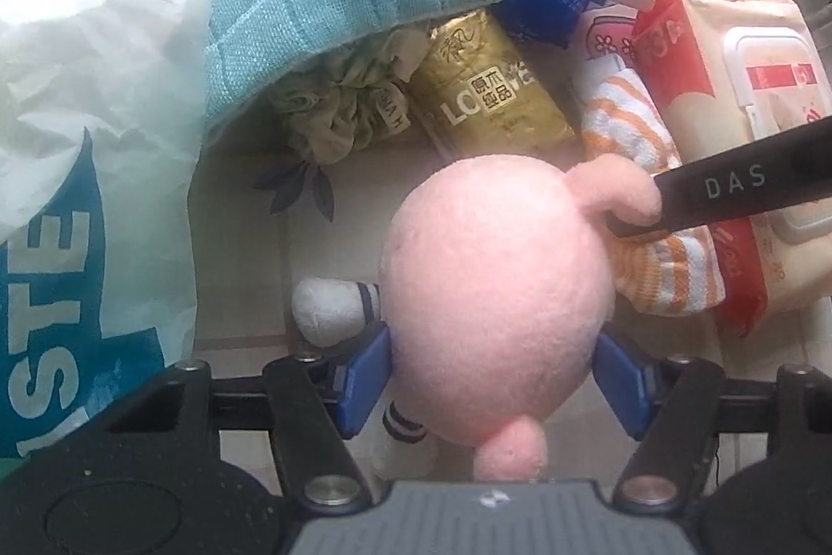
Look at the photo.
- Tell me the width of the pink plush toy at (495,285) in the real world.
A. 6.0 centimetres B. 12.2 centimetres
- A
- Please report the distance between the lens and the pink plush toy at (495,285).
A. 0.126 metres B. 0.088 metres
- A
